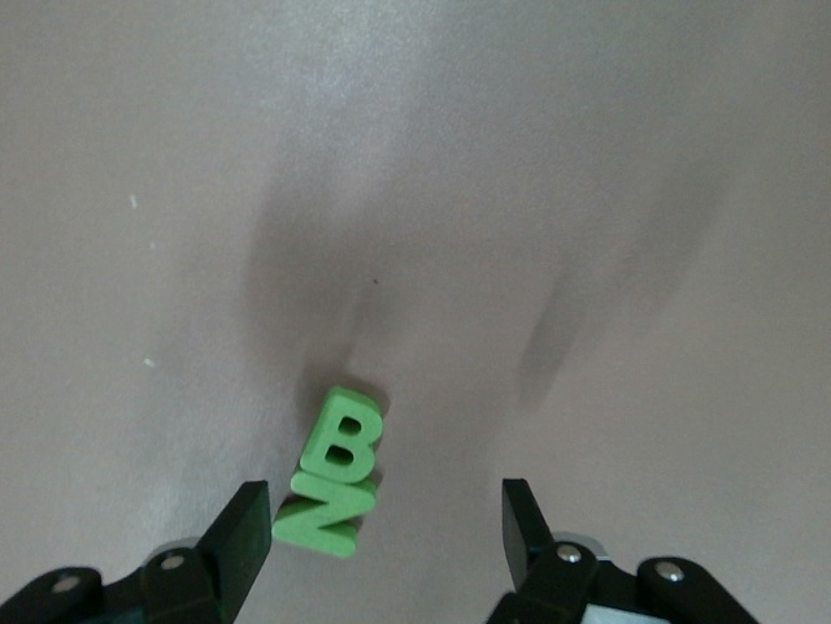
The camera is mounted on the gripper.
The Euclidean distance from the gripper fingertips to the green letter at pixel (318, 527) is 4 centimeters.
